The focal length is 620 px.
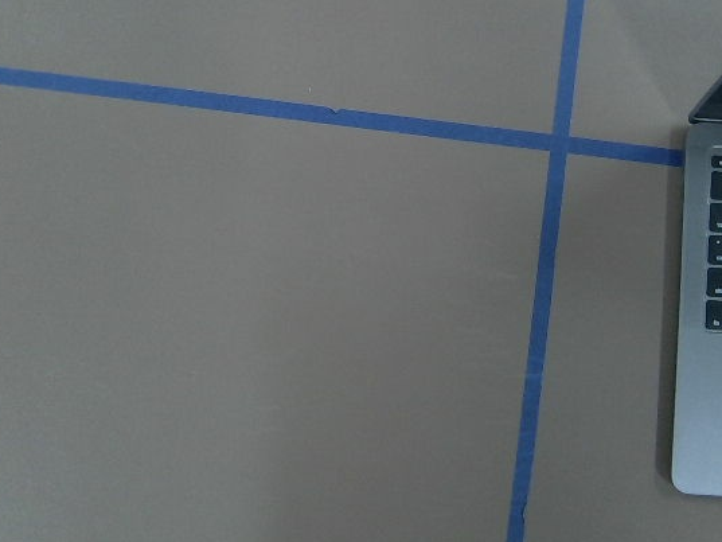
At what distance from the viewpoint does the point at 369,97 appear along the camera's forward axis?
367 mm

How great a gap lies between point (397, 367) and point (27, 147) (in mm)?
253

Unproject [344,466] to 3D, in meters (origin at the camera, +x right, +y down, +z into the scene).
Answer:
(-0.009, 0.114, 0.367)

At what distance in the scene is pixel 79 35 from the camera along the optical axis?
372 millimetres

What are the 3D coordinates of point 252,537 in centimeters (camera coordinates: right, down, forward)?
(-6.3, 15.5, 36.9)

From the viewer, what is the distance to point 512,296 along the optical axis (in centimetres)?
36.4

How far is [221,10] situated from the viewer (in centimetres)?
37.0

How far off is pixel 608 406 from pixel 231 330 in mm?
225

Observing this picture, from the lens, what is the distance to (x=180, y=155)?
37.1cm

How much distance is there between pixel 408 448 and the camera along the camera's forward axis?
366 millimetres

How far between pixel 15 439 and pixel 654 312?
38.1 cm

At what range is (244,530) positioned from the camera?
1.211 feet

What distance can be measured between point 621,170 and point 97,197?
12.18 inches

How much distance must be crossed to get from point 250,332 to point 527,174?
188mm

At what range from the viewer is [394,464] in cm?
36.6

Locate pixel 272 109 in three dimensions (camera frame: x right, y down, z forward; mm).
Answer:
(-52, -95, 369)

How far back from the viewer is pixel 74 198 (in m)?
0.37

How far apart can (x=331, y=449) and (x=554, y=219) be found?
188mm
